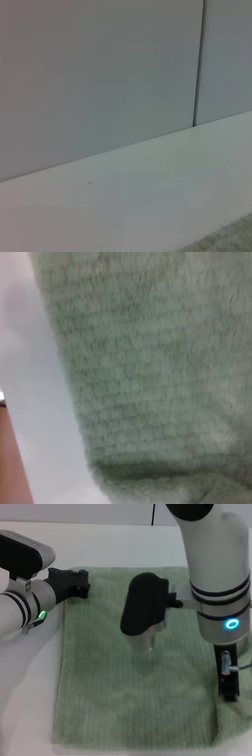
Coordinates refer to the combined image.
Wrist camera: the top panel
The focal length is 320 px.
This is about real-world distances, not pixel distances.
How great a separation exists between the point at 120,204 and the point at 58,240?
0.094 feet

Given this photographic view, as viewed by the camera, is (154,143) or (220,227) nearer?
(220,227)

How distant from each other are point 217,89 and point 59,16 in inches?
3.76

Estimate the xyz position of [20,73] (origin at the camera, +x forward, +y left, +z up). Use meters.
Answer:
(0.127, 0.042, 0.021)

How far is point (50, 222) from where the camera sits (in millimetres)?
125

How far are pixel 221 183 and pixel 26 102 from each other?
3.56 inches

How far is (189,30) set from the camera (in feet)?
0.498

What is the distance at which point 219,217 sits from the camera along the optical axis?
0.123m

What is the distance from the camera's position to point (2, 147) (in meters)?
0.138

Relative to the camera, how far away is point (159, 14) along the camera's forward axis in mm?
142

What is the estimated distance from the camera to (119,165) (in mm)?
157

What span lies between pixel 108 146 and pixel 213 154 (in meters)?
0.053

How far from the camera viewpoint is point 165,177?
0.482 feet

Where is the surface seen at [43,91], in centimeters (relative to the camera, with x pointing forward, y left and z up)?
(13.5, 3.5, 1.5)

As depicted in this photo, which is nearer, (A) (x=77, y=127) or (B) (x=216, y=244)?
(B) (x=216, y=244)

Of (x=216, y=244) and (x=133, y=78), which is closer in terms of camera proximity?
(x=216, y=244)

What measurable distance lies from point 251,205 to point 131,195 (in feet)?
0.159

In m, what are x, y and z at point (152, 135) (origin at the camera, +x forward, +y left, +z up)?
(0.173, -0.014, -0.005)

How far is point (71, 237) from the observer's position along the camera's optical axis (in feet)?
0.386

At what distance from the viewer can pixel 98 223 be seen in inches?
4.84

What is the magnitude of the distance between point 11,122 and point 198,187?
0.278 feet
